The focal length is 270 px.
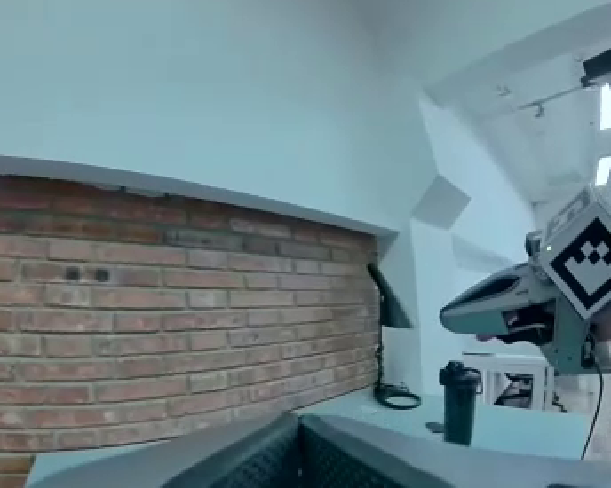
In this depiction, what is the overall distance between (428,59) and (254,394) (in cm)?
162.3

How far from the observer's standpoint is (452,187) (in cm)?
107.6

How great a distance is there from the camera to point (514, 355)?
1205mm

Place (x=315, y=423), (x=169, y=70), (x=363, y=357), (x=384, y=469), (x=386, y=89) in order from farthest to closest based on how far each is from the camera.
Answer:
(x=386, y=89), (x=363, y=357), (x=169, y=70), (x=315, y=423), (x=384, y=469)

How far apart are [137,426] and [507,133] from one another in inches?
153.71

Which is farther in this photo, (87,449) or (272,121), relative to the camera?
(272,121)

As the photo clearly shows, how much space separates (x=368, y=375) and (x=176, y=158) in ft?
3.431

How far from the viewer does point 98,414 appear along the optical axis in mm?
464

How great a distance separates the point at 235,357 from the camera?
0.715 meters

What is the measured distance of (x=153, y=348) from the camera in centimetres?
59.0

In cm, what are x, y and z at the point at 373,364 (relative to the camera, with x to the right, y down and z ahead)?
(29.9, 51.6, 106.5)

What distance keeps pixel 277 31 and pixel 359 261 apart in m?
0.977

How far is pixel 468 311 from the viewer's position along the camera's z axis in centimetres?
25.0

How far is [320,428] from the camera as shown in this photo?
8.7 cm

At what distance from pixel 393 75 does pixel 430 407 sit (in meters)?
1.465

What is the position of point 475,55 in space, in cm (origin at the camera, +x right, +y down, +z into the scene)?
(73.7, -84.8, 97.3)

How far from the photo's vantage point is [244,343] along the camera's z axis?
0.743m

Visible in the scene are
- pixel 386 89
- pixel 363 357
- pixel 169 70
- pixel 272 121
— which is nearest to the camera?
pixel 169 70

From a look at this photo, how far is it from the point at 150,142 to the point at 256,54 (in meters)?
0.512

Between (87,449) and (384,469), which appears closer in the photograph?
(384,469)

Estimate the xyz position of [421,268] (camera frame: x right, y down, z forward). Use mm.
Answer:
(484, 96, 1067)

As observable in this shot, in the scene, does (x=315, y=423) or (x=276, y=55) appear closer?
(x=315, y=423)

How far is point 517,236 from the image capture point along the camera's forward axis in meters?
2.727
